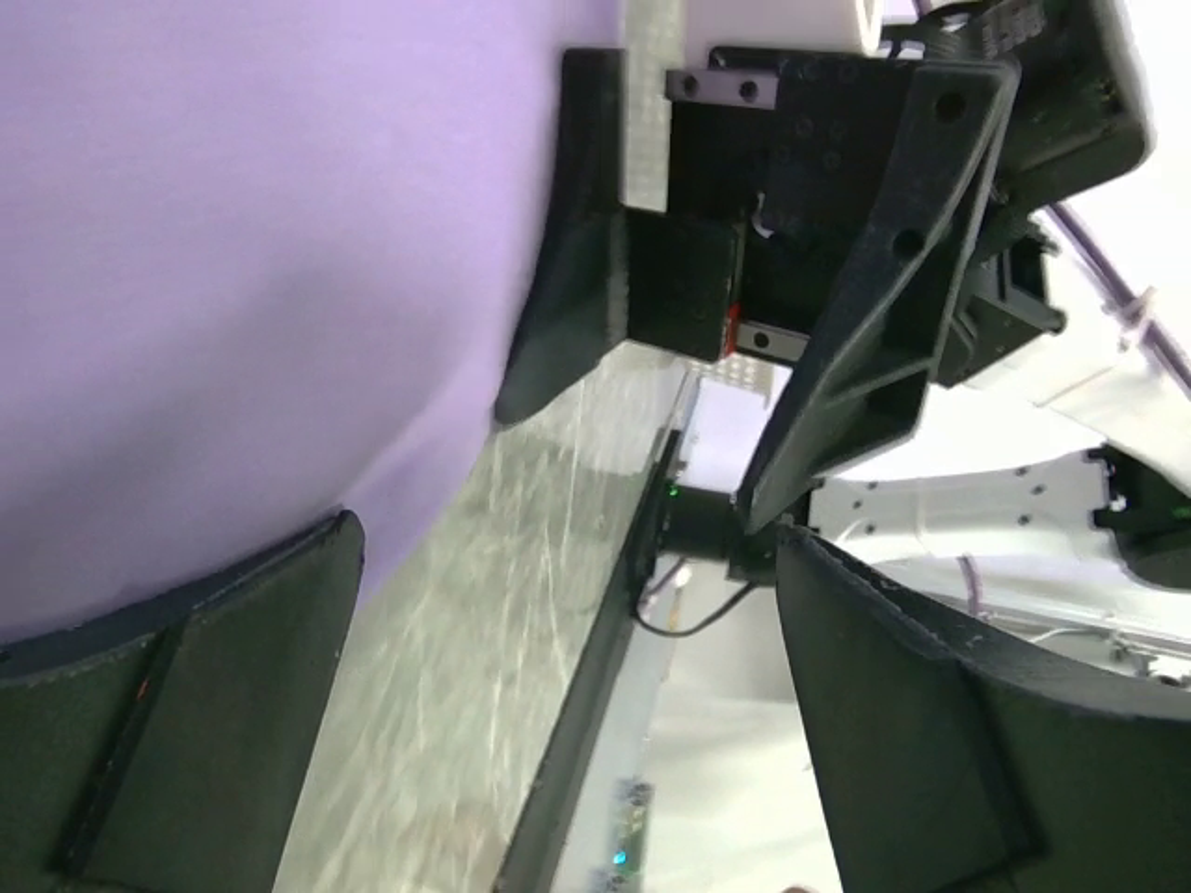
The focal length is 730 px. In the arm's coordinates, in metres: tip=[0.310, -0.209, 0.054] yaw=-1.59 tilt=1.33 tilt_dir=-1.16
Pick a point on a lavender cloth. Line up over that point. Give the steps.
Lavender cloth: at (270, 203)
Going straight down, the gripper lands at: (361, 504)
Gap right in the image ≈ -0.018 m
Gap up in the image ≈ 0.067 m
Image right, in the arm's axes = (cos(yaw), sin(yaw)) = (cos(-1.59), sin(-1.59)) = (-0.019, -1.000)
Image up, in the arm's axes = (-sin(yaw), cos(yaw)) = (1.000, -0.019)
Move = gap right × image right + gap up × image up = -0.018 × (-0.019, -1.000) + 0.067 × (1.000, -0.019) = (0.067, 0.017) m
Target = tip + move = (0.310, -0.209) + (0.067, 0.017) = (0.377, -0.192) m
Length of the move = √(0.067² + 0.017²) = 0.069 m
Lined up before moving (within 0.02 m)? 0.069 ≥ 0.02, so no
